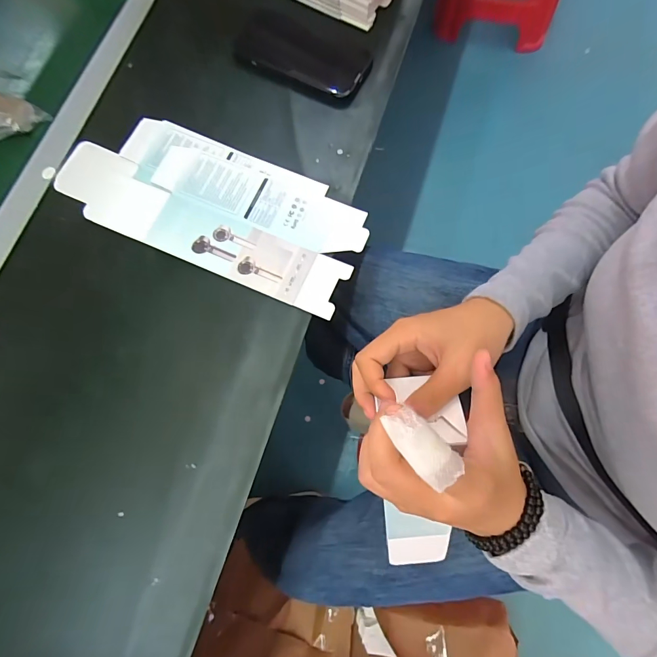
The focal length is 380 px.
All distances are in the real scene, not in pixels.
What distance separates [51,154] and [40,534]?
372 mm

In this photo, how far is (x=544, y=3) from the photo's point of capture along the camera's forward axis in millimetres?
1166

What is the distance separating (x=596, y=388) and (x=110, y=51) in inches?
23.79

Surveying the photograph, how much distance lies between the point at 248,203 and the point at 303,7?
276 millimetres

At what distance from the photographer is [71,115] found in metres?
0.418

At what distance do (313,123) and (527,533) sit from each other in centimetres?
41.0

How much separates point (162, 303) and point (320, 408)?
75.1 cm

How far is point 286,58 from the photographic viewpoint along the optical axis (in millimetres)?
523

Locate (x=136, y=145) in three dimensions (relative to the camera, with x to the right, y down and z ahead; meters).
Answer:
(-0.202, -0.192, 0.401)

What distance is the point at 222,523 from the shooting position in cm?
30.8

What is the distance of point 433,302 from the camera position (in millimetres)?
502

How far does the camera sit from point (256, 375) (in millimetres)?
344

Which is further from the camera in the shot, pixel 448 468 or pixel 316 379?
pixel 316 379

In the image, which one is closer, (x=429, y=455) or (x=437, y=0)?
(x=429, y=455)

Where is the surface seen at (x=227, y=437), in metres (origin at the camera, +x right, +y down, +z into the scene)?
(-0.088, 0.094, 0.331)

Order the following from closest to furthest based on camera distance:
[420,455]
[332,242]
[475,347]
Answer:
[420,455]
[475,347]
[332,242]

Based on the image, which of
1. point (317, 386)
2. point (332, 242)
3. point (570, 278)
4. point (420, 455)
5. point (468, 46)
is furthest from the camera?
point (468, 46)

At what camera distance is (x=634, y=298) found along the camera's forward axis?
0.222 metres

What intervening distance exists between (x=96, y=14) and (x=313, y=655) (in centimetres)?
121.1

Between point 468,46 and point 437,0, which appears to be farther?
point 468,46

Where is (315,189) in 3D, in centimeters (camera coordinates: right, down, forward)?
(-1.3, -13.9, 38.3)

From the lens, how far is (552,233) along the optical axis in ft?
1.076

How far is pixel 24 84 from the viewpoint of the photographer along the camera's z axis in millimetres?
457
